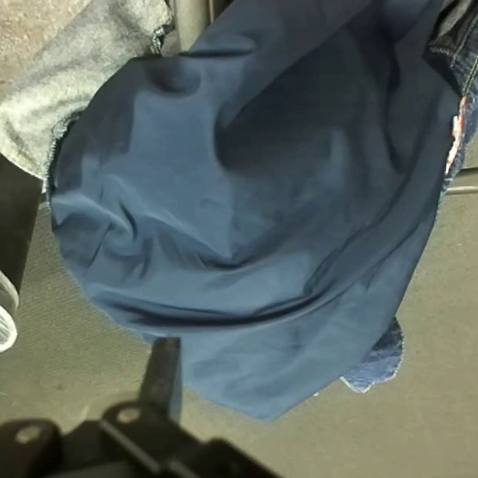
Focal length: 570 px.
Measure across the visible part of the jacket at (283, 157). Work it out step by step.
True size ≈ 23.4 cm
Edge pixels: (108, 81), (434, 223)
Apparent size = sqrt((434 - 108)^2 + (223 - 81)^2) = 356 px
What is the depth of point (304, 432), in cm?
217.5
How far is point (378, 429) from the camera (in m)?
2.164
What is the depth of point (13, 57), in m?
1.221
